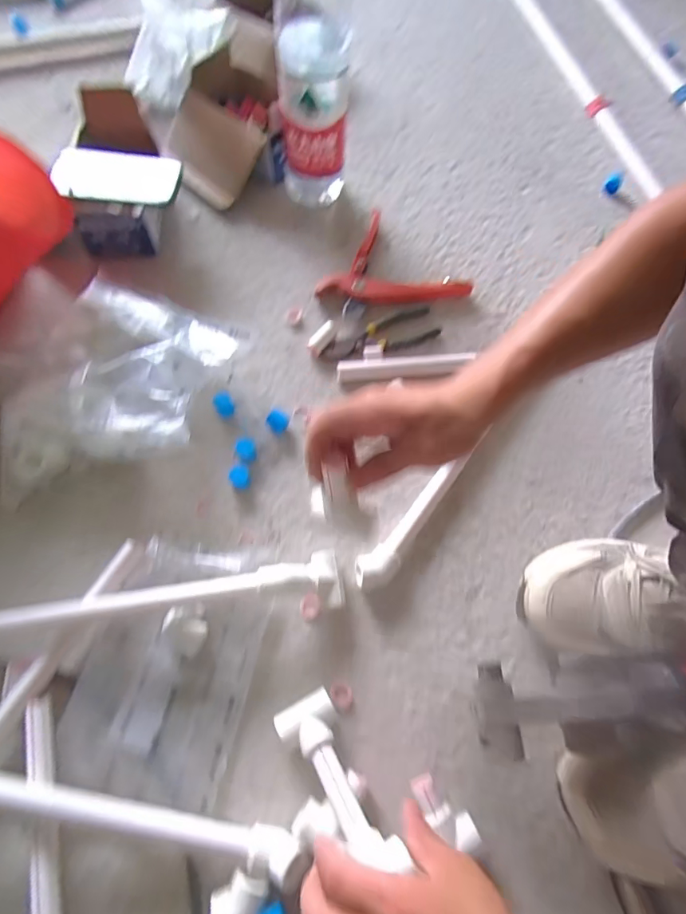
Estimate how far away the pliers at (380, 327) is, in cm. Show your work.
Edges: (322, 361), (438, 328)
True size across the line of sight: about 15.7 cm
Size in pixels = sqrt((438 - 322)^2 + (361 - 328)^2) = 121 px
Focal length: about 460 px
Distance from the camera = focal length * true size / size in pixels = 460 * 15.7 / 121 = 59.7 cm
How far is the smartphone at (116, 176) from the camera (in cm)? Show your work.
Edges: (50, 171), (179, 185)
True size across the line of sight: about 17.2 cm
Size in pixels = sqrt((179 - 50)^2 + (185 - 171)^2) = 130 px
Distance from the camera = focal length * true size / size in pixels = 460 * 17.2 / 130 = 60.9 cm
